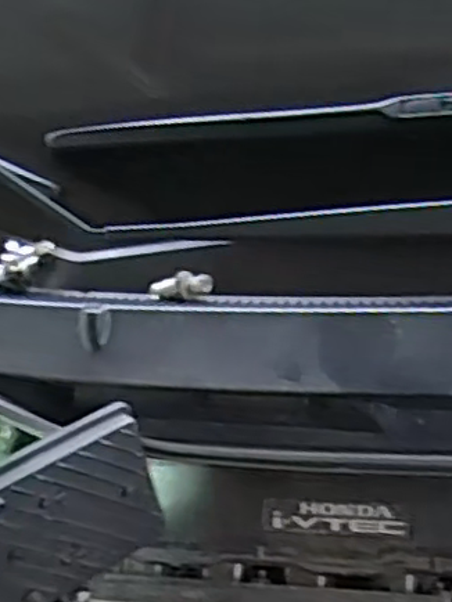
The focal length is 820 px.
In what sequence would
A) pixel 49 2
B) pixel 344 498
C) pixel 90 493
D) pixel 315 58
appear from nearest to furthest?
pixel 90 493, pixel 344 498, pixel 49 2, pixel 315 58

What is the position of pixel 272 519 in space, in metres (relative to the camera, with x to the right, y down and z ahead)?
(0.036, 0.171, 0.642)

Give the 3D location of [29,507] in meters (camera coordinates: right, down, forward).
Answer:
(-0.126, 0.132, 0.527)

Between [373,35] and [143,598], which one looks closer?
[143,598]

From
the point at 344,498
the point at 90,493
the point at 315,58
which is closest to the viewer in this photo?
the point at 90,493

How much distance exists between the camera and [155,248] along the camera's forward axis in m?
0.690

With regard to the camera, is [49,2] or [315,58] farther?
[315,58]

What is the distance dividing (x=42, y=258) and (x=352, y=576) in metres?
0.359

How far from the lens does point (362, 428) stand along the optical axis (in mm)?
581

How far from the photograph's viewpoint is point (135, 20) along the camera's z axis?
818mm

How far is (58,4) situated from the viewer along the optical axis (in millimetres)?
792

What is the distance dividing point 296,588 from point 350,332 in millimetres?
211

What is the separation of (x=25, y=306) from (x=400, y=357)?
277 mm

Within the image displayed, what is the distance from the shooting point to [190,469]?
0.648 m

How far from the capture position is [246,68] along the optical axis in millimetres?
876

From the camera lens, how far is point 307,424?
580mm

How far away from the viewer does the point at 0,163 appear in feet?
2.333

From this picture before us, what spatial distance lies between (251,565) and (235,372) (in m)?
0.174

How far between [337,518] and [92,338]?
232mm

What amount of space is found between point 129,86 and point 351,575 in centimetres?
52.6

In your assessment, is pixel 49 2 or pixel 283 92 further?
pixel 283 92

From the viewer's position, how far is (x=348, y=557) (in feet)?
2.064

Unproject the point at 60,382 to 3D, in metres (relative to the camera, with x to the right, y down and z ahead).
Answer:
(-0.124, 0.061, 0.615)
